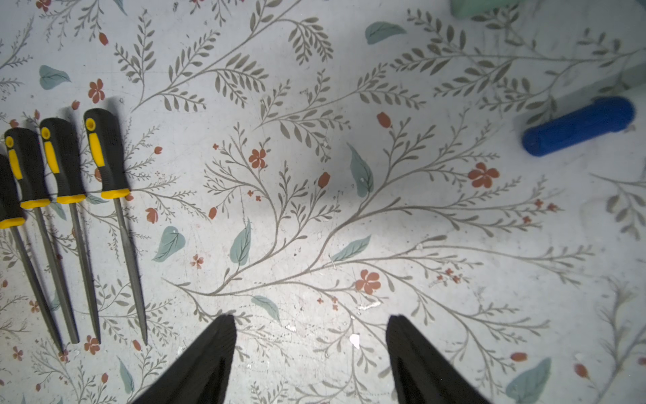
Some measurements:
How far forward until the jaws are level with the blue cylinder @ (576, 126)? 0.054 metres more.
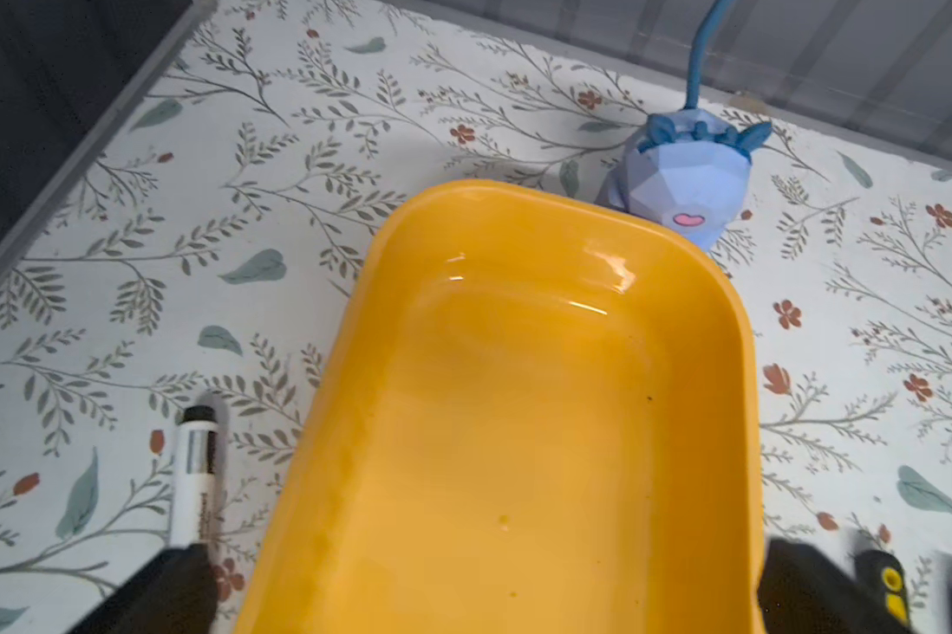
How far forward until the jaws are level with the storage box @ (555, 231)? 0.187 metres more.
